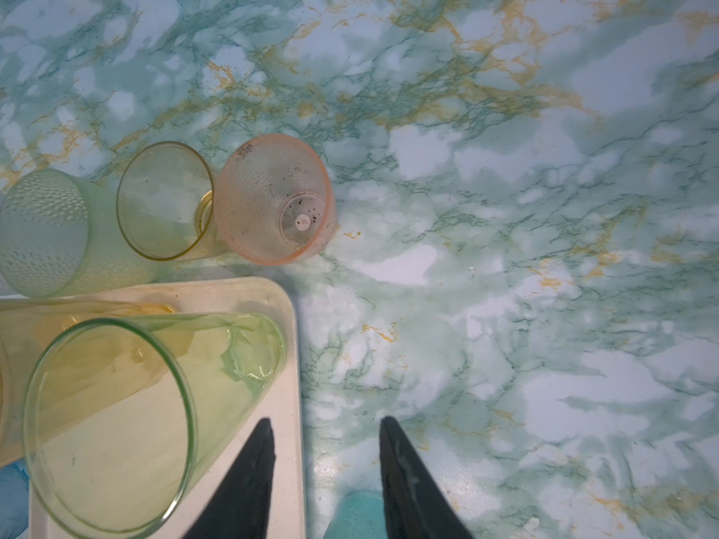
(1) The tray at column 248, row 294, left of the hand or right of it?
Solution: Left.
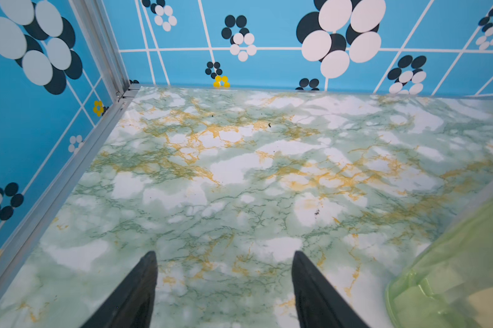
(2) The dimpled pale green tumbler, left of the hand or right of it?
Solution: Right.
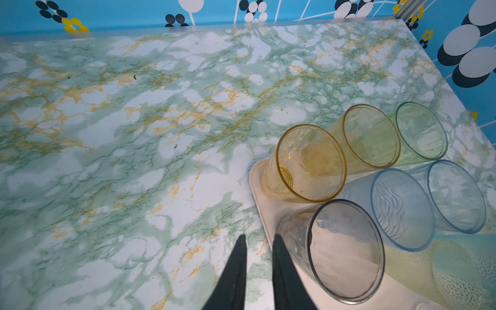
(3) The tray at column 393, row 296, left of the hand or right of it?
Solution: Right.
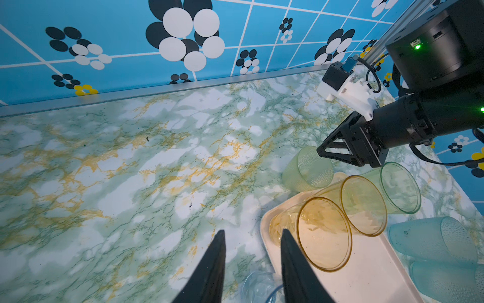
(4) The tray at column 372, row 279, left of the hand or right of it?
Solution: Right.
